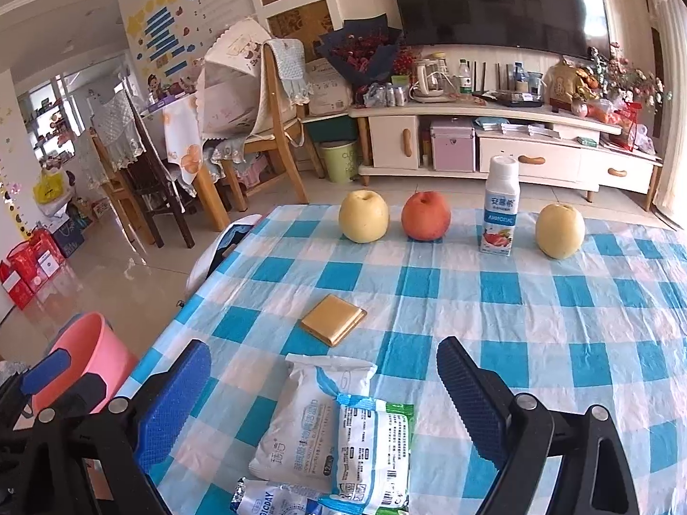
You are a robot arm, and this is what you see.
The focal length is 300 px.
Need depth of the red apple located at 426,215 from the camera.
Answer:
about 404 millimeters
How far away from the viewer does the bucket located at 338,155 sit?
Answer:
about 1610 millimeters
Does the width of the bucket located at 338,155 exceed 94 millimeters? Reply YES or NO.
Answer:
YES
